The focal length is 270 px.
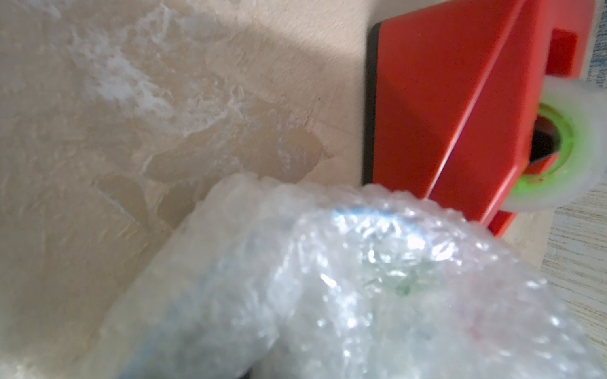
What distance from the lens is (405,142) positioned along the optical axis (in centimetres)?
13.6

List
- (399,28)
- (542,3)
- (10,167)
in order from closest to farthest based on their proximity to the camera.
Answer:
1. (10,167)
2. (542,3)
3. (399,28)

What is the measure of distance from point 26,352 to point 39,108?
7.4 cm

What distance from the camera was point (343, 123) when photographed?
13.7cm

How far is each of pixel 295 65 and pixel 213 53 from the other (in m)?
0.04

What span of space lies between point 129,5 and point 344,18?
86 millimetres

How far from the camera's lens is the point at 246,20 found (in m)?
0.10

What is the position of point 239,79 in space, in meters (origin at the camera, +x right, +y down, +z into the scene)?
(-0.025, -0.039, 0.100)

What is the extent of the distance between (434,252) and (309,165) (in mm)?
62

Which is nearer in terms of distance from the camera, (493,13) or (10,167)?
(10,167)

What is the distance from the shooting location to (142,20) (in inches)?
3.05

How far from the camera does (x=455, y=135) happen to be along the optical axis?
0.12 metres

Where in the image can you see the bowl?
[396, 274]

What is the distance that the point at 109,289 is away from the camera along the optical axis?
8.9 centimetres

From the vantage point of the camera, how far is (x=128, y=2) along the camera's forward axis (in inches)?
2.93

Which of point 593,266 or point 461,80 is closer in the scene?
point 461,80

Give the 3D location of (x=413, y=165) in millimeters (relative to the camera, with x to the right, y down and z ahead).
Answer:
(51, -11, 136)

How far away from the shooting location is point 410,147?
135 mm
